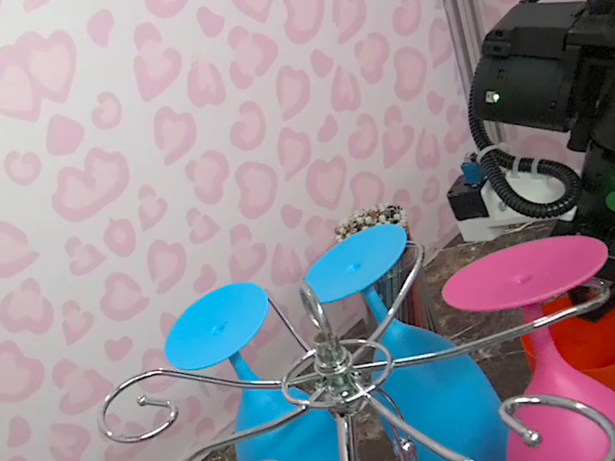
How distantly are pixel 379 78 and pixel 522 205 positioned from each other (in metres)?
0.48

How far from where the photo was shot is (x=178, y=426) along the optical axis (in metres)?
0.76

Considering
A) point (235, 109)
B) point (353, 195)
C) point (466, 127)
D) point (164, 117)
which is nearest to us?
point (164, 117)

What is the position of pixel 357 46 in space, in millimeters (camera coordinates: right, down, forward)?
(56, -234, 877)

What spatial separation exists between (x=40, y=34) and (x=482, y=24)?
64.7 cm

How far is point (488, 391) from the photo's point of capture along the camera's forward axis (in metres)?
0.43

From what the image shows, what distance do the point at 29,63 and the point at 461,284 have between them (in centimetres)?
51.1

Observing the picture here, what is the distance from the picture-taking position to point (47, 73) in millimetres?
619

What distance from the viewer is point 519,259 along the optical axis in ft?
1.14

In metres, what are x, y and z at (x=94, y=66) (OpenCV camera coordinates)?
(-0.249, -0.176, 0.652)

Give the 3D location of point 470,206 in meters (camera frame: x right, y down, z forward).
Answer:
(0.123, -0.015, 0.516)

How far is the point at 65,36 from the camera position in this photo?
24.78 inches

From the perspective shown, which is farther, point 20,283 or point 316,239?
point 316,239

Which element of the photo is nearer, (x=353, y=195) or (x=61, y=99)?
(x=61, y=99)

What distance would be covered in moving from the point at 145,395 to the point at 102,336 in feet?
0.33

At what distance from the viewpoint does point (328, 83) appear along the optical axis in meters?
0.85

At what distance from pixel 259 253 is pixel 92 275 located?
240 millimetres

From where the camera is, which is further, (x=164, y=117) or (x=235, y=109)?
(x=235, y=109)

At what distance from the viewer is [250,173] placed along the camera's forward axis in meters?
0.79

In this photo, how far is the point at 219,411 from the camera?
80.3 cm

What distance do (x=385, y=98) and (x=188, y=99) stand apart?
1.053 feet

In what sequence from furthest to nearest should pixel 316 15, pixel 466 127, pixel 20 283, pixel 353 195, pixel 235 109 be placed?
1. pixel 466 127
2. pixel 353 195
3. pixel 316 15
4. pixel 235 109
5. pixel 20 283

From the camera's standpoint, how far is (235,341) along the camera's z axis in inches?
13.77
